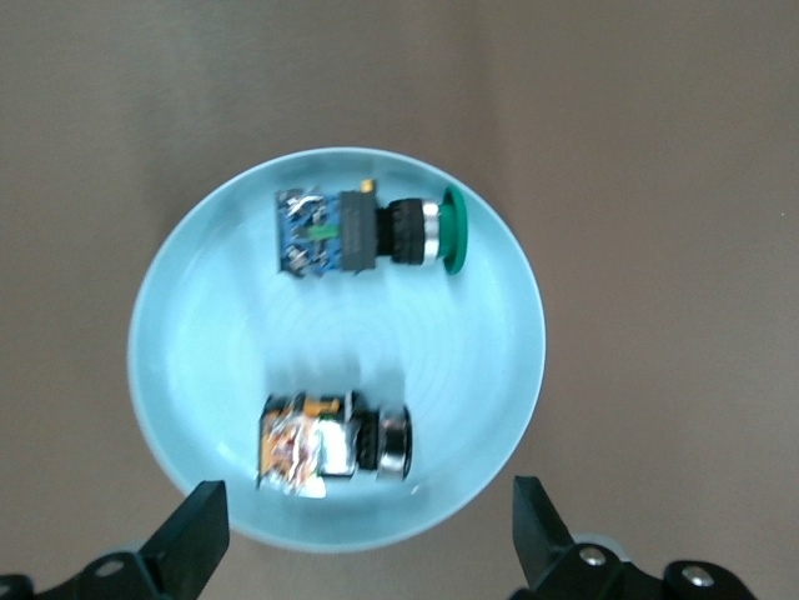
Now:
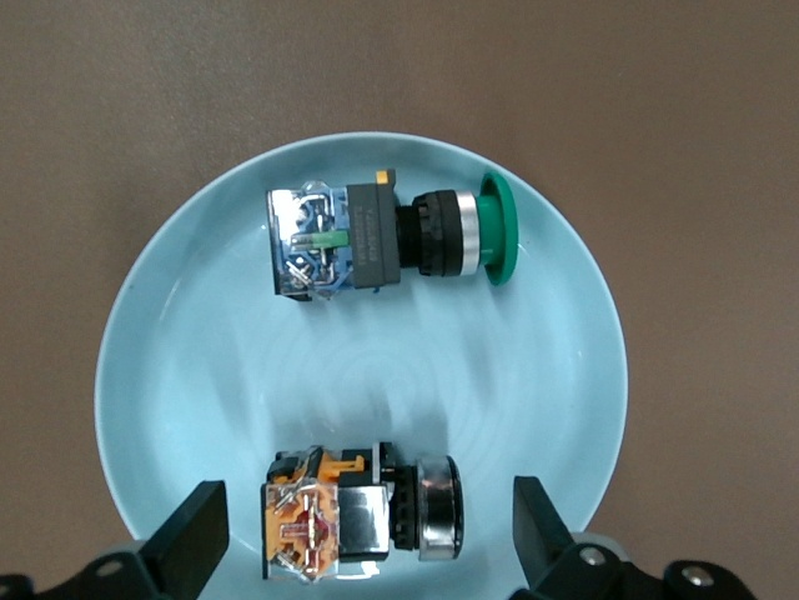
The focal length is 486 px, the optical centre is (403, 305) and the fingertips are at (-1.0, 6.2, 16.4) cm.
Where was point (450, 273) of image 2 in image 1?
[414, 263]
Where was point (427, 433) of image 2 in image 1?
[389, 384]
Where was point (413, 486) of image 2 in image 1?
[376, 425]
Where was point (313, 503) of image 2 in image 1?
[299, 432]
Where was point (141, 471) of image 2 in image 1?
[162, 404]
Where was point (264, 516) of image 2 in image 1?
[259, 442]
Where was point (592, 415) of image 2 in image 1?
[517, 380]
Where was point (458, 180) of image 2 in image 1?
[427, 188]
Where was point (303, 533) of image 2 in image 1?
[290, 455]
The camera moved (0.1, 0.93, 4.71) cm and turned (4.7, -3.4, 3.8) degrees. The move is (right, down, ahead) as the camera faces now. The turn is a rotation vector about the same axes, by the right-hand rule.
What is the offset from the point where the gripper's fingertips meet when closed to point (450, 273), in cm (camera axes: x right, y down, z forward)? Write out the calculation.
Same point in image 1: (414, 263)
Lens distortion: small
Without the rotation = (414, 263) rotated by (-4.7, 3.4, -3.8) degrees = (441, 301)
Parallax in y = 301 - 273 = 28 px
Pixels from centre = 301 - 305 = -4 px
Depth = (focal length · move down - pixels from centre · move ahead) / parallax = (486 · 0.93 - (-4) · 4.71) / 28 = (451.98 - (-18.84)) / 28 = 470.82 / 28 = 16.8 cm
Right of the camera = (x - centre x) · depth / focal length = (450 - 403) · 16.8 / 486 = 1.6 cm
Down from the camera = (y - centre y) · depth / focal length = (273 - 305) · 16.8 / 486 = -1.1 cm
Offset = (right, down, depth) - fingertips = (1.6, -1.1, 16.8) - (-1.0, 6.2, 16.4) = (2.6, -7.3, 0.4) cm
If I closed now, would that point be between the fingertips? no
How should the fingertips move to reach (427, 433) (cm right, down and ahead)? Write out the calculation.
Same point in image 1: (389, 384)
Lens distortion: small
Without the rotation = (389, 384) rotated by (-4.7, 3.4, -3.8) degrees = (425, 425)
Parallax in y = 425 - 433 = -8 px, too small to triangulate
Depth by eye ≈ 18.9 cm
Right of the camera = (x - centre x) · depth / focal length = (427 - 403) · 18.9 / 486 = 0.9 cm
Down from the camera = (y - centre y) · depth / focal length = (433 - 305) · 18.9 / 486 = 5.0 cm
Offset = (right, down, depth) - fingertips = (0.9, 5.0, 18.9) - (-1.0, 6.2, 16.4) = (1.9, -1.2, 2.5) cm
If I closed now, would that point be between the fingertips? no
